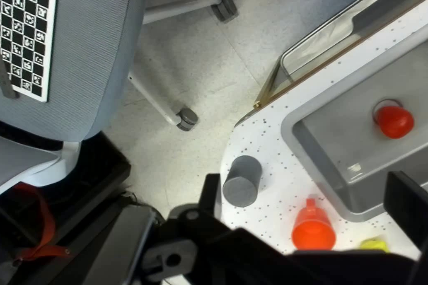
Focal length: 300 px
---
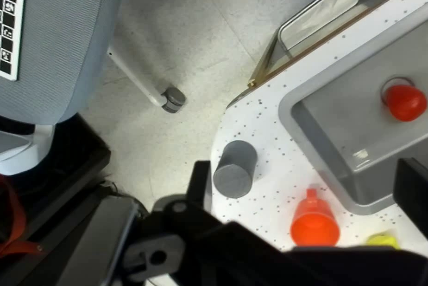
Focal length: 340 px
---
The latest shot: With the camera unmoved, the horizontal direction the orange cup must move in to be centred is left.
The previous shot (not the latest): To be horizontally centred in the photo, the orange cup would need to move left.
